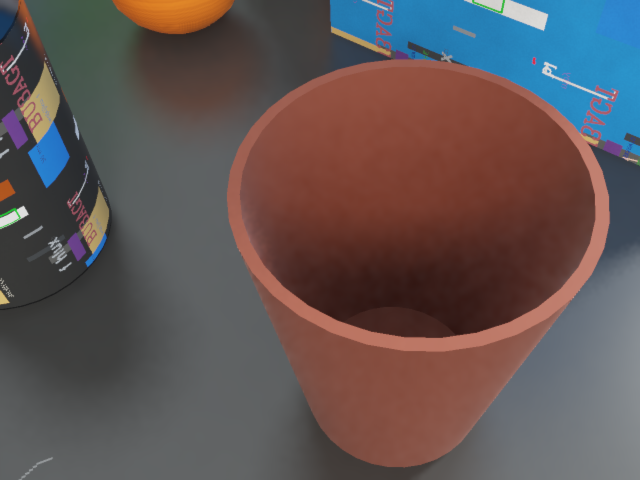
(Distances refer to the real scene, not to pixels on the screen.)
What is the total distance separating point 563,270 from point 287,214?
0.08 m

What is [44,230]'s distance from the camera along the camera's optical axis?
0.822 ft

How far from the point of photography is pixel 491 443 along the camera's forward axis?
9.38 inches

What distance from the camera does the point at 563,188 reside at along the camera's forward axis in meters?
0.18

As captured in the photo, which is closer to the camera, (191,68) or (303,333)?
(303,333)

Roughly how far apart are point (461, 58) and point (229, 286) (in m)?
0.15

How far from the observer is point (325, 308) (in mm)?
249

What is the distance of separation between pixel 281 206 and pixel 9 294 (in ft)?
0.41

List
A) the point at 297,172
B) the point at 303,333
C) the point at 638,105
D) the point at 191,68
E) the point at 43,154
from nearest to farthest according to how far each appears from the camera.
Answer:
the point at 303,333 → the point at 297,172 → the point at 43,154 → the point at 638,105 → the point at 191,68

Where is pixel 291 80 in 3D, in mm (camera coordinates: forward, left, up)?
(346, 14, 76)

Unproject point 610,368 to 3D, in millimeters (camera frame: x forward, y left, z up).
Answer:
(252, -101, -45)

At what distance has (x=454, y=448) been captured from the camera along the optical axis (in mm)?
238

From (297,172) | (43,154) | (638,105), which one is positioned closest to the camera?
(297,172)

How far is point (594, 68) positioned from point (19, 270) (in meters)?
0.23

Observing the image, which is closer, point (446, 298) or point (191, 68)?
point (446, 298)

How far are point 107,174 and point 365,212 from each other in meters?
0.14

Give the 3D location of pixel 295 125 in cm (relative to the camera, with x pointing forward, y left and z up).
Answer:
(19.1, 0.6, 3.0)

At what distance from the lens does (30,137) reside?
0.23 metres

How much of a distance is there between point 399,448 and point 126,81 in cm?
22.7

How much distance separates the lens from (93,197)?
273 millimetres

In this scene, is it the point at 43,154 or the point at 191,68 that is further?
the point at 191,68

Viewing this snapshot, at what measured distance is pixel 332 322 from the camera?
14.7 centimetres

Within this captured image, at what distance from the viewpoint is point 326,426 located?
22.7cm
